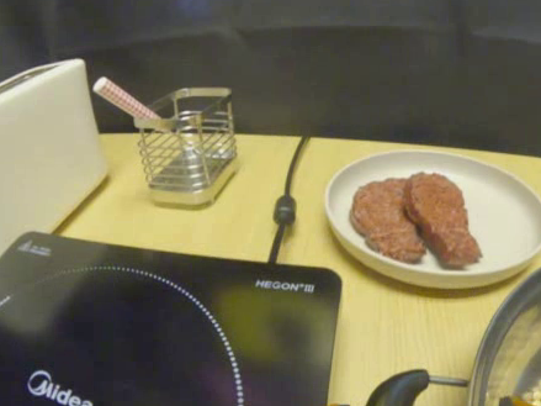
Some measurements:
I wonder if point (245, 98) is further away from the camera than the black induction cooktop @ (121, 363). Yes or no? Yes.
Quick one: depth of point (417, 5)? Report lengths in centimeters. Roughly 44.2 cm.
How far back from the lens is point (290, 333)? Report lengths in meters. Roughly 0.201 m.
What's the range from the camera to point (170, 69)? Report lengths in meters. Roughly 0.584 m.
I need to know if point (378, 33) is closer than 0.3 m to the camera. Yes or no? No.
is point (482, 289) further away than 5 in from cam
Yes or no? Yes.
